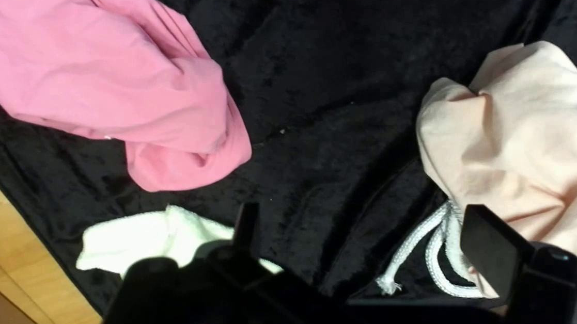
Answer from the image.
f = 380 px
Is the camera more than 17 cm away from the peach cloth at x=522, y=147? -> yes
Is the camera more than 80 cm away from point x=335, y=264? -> no
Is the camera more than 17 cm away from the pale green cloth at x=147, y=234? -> yes
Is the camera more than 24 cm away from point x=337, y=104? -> yes
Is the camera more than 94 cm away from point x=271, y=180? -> no
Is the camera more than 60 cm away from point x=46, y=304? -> no
